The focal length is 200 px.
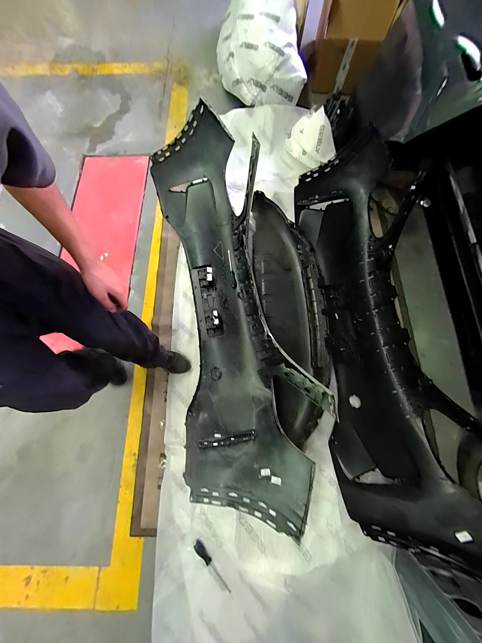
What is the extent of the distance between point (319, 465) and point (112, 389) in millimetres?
1177

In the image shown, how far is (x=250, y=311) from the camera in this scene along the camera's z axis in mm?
1224

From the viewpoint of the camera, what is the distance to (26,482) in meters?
1.11

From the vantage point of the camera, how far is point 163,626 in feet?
3.07

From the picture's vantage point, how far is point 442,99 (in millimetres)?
900

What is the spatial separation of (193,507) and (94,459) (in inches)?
23.13

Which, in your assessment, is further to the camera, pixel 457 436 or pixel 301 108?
pixel 301 108

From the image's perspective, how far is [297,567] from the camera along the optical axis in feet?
2.79

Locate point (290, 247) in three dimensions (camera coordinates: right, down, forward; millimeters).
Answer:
(325, -484, 1325)

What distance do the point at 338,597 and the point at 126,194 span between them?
2660 millimetres

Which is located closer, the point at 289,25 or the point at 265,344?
the point at 265,344

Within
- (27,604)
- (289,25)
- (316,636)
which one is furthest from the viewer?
(289,25)

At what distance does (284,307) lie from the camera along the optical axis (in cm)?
124.9

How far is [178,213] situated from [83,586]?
2054mm

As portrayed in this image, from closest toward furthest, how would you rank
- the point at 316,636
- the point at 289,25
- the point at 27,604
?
the point at 316,636, the point at 27,604, the point at 289,25

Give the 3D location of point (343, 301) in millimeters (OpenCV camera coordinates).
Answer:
(646, -127, 1279)

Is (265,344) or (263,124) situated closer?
(265,344)

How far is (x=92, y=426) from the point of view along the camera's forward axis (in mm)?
1130

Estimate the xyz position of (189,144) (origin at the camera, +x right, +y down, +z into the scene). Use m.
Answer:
(-0.308, -1.060, 1.218)

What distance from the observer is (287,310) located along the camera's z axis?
1240mm

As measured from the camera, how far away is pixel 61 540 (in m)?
1.05

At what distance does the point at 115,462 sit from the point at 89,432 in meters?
0.21

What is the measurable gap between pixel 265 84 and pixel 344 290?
1.61 m
